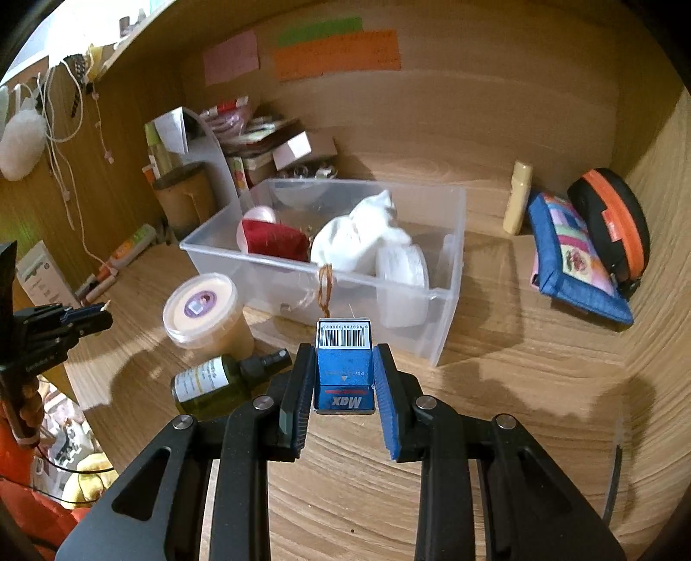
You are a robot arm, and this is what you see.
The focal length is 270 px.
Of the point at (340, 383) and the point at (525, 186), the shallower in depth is the point at (340, 383).
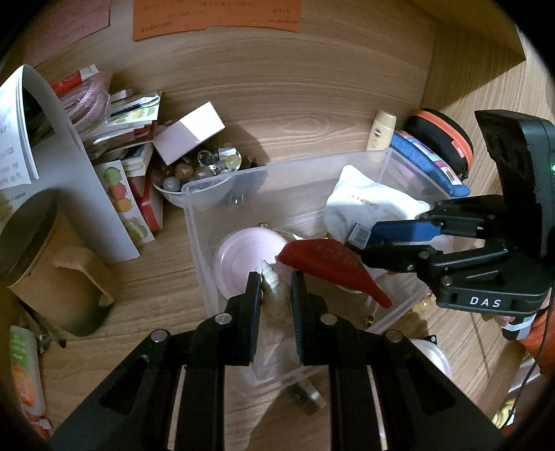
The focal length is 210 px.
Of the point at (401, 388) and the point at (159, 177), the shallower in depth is the point at (401, 388).
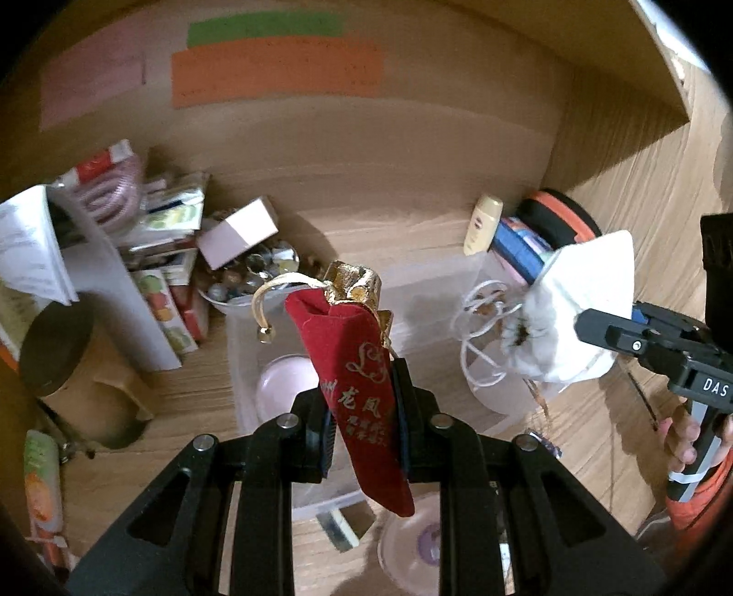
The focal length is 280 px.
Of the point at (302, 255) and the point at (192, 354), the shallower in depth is the point at (192, 354).
